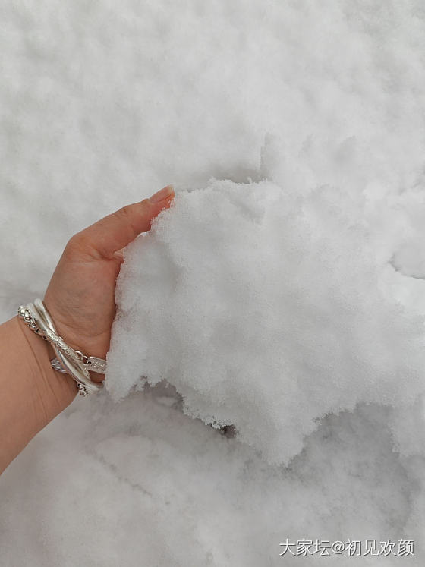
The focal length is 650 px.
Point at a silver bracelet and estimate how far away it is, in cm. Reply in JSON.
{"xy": [63, 349], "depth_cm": 35.0}
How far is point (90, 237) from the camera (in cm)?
34.9
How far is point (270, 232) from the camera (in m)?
0.33
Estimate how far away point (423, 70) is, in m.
0.42
